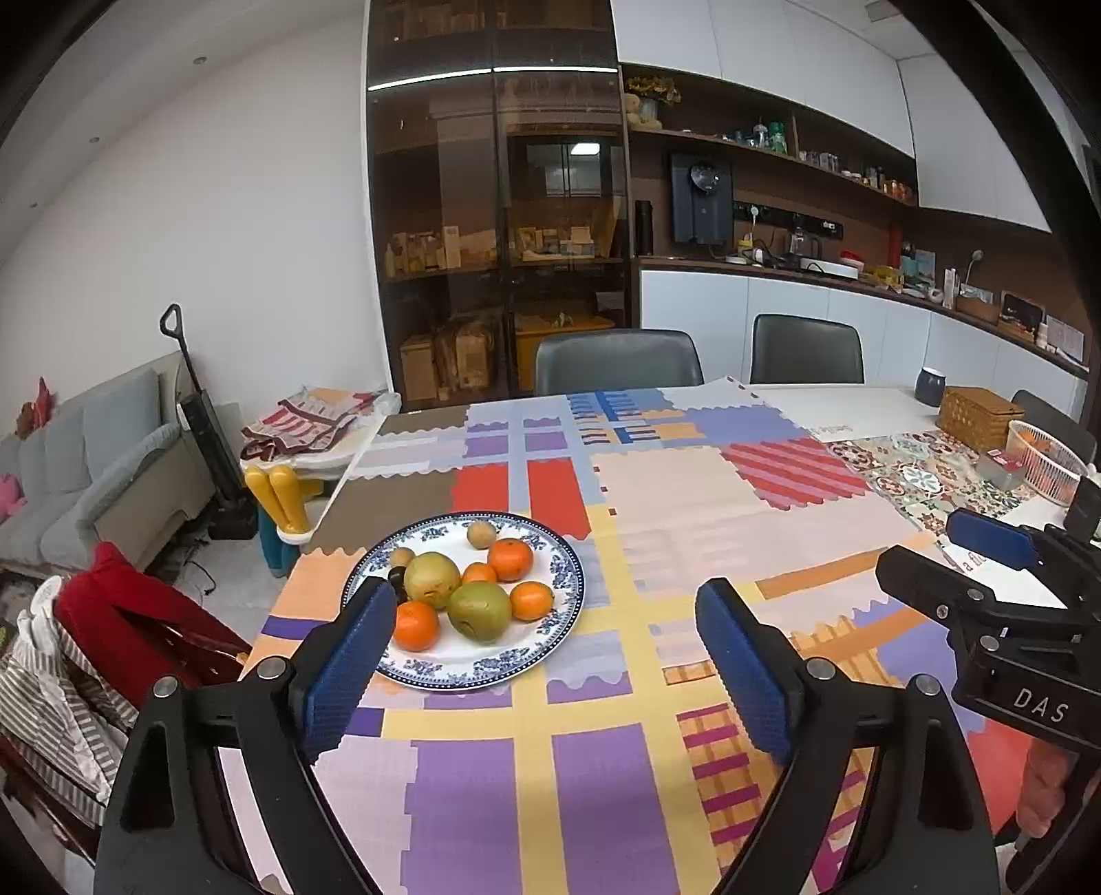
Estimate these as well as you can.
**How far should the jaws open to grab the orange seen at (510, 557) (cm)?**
4.0

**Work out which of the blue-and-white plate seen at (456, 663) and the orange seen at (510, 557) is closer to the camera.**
blue-and-white plate

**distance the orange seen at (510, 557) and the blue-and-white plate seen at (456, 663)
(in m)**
0.106

